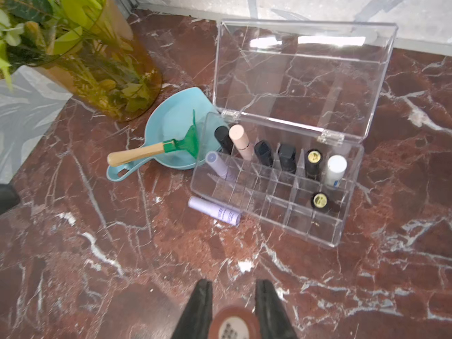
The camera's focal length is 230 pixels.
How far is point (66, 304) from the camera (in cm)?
36.5
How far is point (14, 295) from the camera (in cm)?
40.1
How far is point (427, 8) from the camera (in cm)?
32.9
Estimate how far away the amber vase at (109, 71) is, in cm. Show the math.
Physical size ~ 14.7 cm
Endpoints: (82, 99), (139, 42)
Size in the image = sqrt((139 - 82)**2 + (99 - 42)**2) = 81 px
Depth = focal length * physical size / size in the image = 230 * 14.7 / 81 = 41.7 cm
